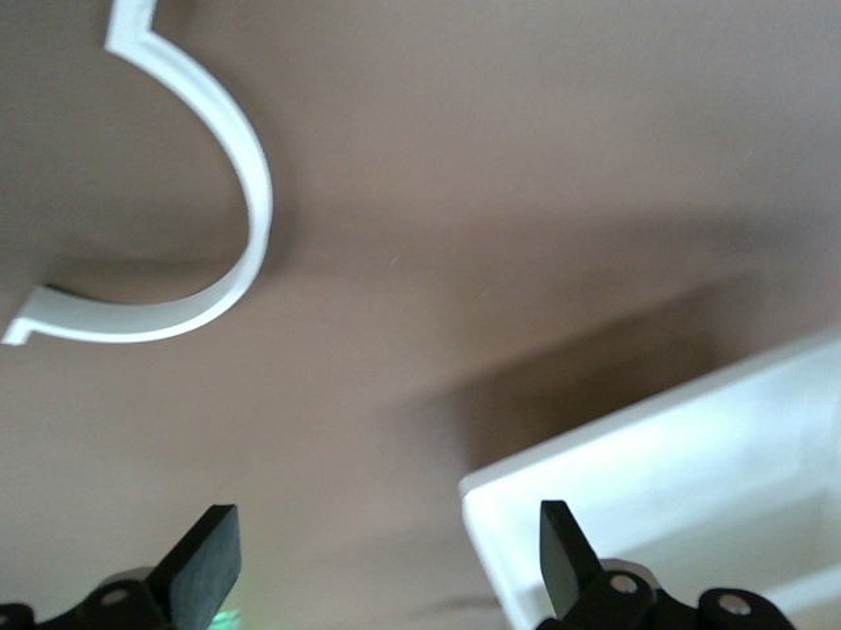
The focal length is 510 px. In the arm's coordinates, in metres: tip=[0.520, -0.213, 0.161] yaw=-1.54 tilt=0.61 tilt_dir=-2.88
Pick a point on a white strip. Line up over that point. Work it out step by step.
White strip: at (57, 314)
Where the gripper would land: (357, 251)
Error right in the picture ≈ -0.161 m
Error up in the picture ≈ -0.010 m
Picture right, in the arm's axes = (cos(yaw), sin(yaw)) = (cos(-1.54), sin(-1.54)) = (0.031, -1.000)
Picture up, in the arm's axes = (-sin(yaw), cos(yaw)) = (1.000, 0.031)
Move = error right * picture right + error up * picture up = -0.161 * (0.031, -1.000) + (-0.010) * (1.000, 0.031) = (-0.015, 0.161) m
New position = tip + move = (0.520, -0.213) + (-0.015, 0.161) = (0.505, -0.052) m
Length of the move = sqrt((-0.015)^2 + 0.161^2) = 0.162 m
Already lined up (within 0.02 m)? 0.162 >= 0.02, so no
